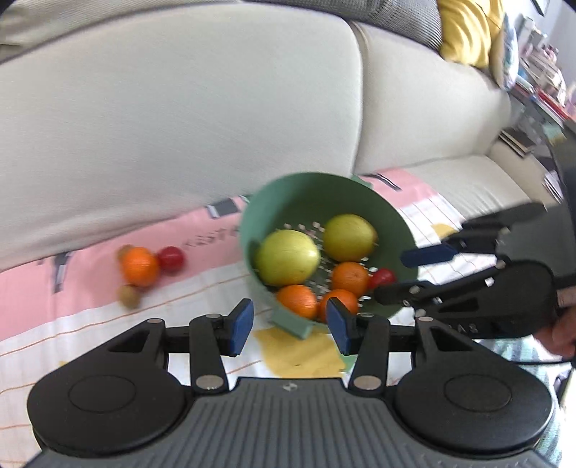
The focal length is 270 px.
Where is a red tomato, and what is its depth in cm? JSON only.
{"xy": [172, 258], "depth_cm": 28.1}
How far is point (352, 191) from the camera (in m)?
0.33
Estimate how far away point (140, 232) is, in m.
0.33
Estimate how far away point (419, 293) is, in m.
0.16
